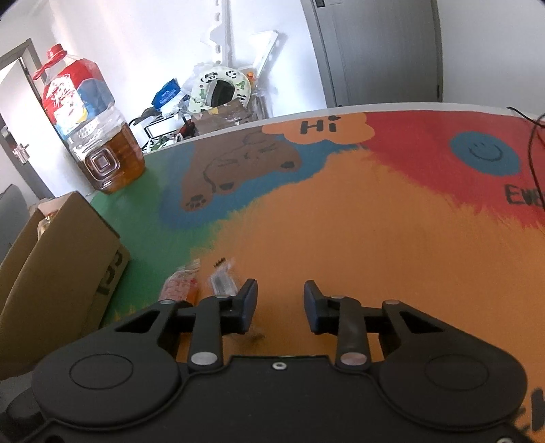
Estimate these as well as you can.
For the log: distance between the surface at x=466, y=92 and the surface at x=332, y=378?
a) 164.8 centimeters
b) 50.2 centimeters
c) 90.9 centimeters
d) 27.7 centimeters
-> a
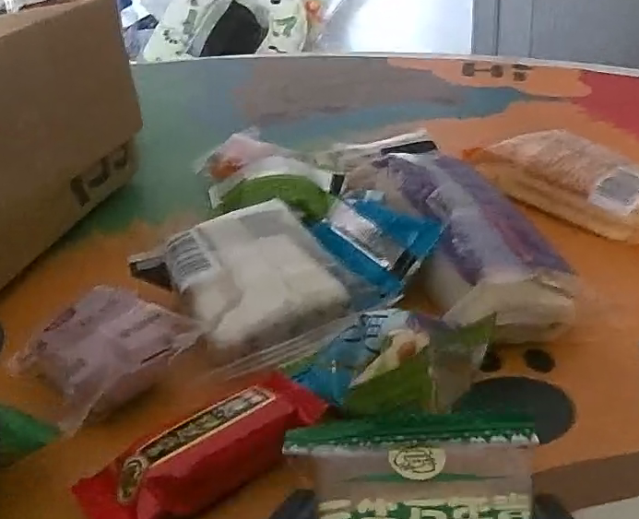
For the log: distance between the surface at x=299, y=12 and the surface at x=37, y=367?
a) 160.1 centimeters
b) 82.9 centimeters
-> a
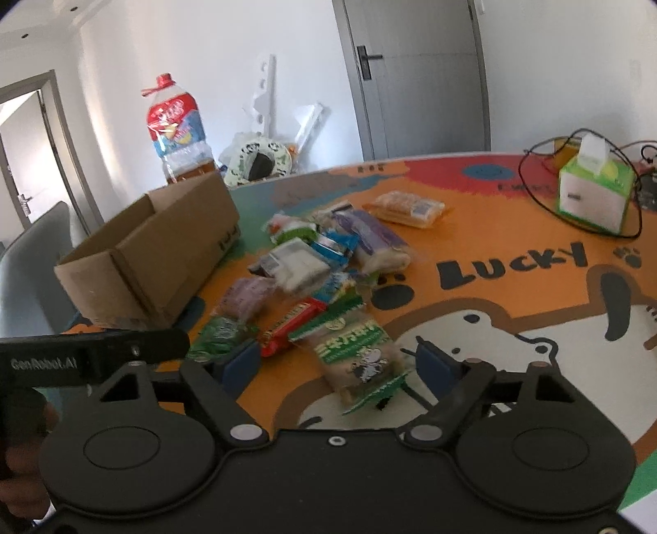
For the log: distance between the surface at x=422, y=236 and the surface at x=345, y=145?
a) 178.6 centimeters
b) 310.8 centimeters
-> a
